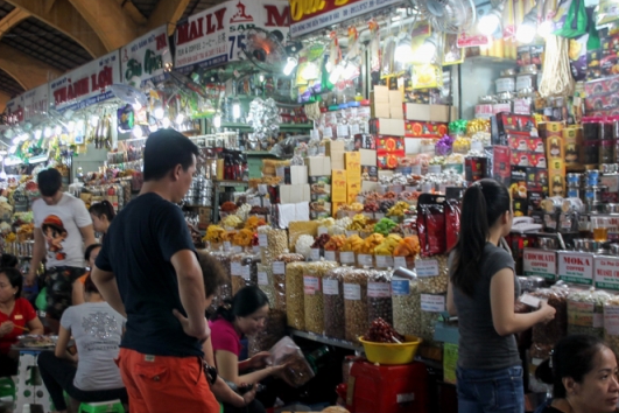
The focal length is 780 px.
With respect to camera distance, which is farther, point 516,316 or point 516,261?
point 516,261

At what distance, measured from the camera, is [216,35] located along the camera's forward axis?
886cm

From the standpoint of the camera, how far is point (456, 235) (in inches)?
152

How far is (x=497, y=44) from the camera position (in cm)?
865

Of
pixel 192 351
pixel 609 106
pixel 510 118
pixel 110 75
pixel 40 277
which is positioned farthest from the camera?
pixel 110 75

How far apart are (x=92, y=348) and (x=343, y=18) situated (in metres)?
3.28

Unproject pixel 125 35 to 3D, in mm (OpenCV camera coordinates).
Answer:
(-3780, -3503, 15920)

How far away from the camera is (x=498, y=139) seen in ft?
17.4

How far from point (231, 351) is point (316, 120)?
5466 millimetres

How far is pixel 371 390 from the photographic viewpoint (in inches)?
150

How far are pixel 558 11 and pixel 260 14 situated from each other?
13.4ft

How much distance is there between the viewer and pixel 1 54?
2191 cm

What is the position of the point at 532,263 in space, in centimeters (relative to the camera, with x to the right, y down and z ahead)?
(112, 28, 396)

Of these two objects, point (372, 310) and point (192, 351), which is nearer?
point (192, 351)

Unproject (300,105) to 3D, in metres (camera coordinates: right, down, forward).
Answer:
(-0.11, -1.21, 9.37)

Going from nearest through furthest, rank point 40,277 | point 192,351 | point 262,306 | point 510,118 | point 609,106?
1. point 192,351
2. point 262,306
3. point 510,118
4. point 609,106
5. point 40,277

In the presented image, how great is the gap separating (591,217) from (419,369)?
129 centimetres

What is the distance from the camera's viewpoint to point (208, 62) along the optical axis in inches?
356

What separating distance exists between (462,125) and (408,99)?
2.09 ft

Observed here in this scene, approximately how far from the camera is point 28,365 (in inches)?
209

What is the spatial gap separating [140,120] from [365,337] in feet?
26.4

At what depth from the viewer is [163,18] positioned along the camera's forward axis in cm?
1544

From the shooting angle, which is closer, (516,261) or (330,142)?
(516,261)
